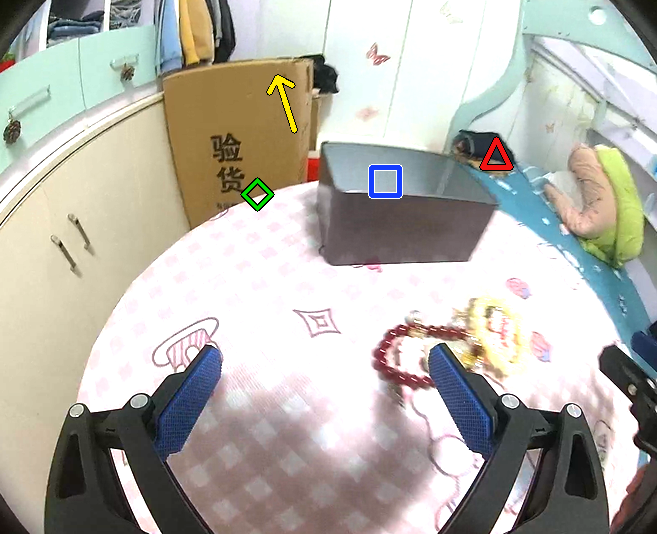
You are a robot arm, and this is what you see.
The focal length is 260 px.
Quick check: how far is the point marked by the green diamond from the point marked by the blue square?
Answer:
76.5 cm.
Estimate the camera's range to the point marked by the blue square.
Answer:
18.5 cm.
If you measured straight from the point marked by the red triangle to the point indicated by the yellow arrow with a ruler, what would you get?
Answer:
117.6 cm.
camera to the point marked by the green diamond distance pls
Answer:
86.6 cm.
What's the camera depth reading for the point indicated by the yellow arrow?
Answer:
56.1 cm.
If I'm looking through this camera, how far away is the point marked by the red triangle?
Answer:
109.4 cm.
